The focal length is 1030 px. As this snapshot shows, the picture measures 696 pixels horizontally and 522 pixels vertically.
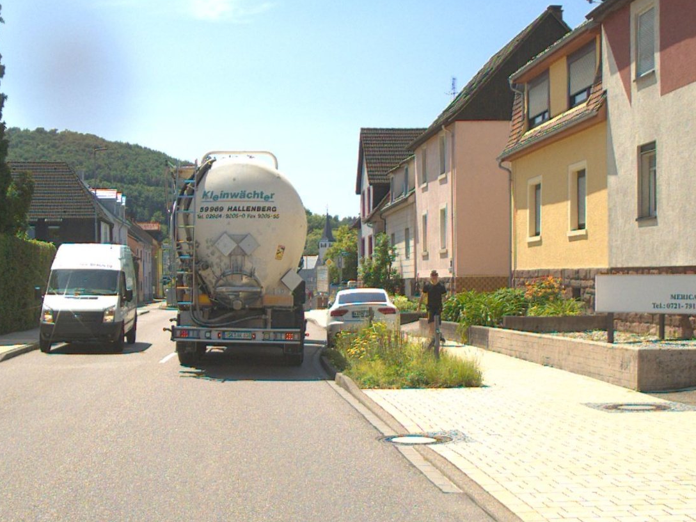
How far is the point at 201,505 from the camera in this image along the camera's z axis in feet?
23.9

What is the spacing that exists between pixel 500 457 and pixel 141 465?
3151 mm

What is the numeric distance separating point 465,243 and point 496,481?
32046 mm

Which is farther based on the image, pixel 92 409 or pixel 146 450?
pixel 92 409

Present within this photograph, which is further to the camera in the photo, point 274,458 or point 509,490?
point 274,458

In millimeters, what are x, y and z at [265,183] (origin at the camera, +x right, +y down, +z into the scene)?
(-1451, -1289, 18183)

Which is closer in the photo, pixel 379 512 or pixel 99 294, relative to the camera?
pixel 379 512

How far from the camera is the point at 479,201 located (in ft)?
131

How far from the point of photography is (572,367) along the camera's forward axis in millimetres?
17687

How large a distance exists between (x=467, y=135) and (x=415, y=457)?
103 ft

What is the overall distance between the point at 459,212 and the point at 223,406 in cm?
2755

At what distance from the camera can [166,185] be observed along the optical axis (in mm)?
18083

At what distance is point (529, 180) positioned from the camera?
99.1 ft

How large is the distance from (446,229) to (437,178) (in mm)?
2734

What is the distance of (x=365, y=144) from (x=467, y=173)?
2510cm

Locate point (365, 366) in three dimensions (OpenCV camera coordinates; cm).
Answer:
(28, 164, 1698)

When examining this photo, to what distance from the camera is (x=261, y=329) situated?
58.6 ft

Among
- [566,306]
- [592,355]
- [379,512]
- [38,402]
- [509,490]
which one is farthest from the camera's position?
[566,306]

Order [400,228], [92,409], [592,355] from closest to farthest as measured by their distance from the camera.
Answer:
[92,409] < [592,355] < [400,228]

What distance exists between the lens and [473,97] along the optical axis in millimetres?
39925

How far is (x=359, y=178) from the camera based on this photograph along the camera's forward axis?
67542 millimetres

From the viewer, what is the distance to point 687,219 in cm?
1989

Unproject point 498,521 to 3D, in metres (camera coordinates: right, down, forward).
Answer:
(0.98, 1.64, 6.86)
